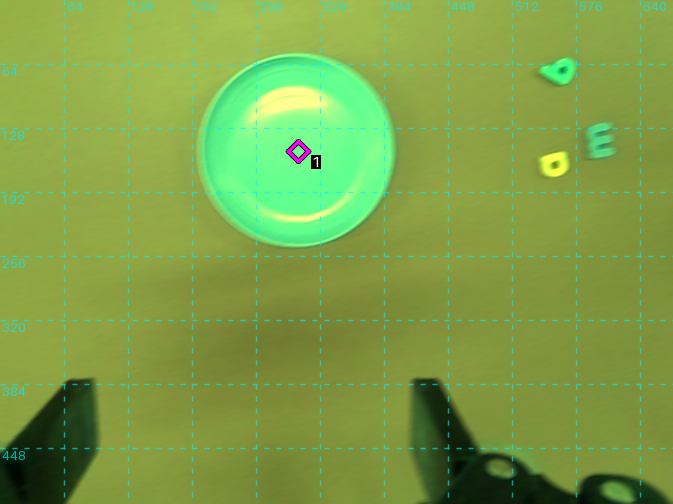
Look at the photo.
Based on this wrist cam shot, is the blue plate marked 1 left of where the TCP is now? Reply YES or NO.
NO
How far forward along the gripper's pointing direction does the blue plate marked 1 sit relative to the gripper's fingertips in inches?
16.1 inches
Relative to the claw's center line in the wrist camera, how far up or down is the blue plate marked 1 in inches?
2.5 inches up
